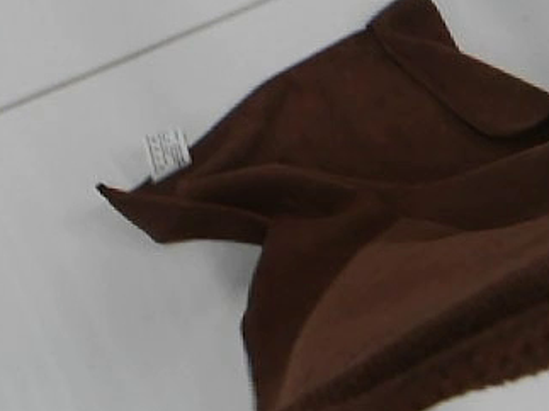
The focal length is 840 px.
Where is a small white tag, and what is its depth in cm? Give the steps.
Position in the image: (165, 153)
Endpoints: (148, 158), (188, 151)
Apparent span = √((188 - 148)² + (158 - 151)²) = 41 px
Actual span ≈ 2.6 cm
Depth = focal length × actual span / apparent span = 840 × 2.6 / 41 = 53.3 cm
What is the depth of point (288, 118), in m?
0.543
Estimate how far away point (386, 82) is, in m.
0.551
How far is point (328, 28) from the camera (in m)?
0.563
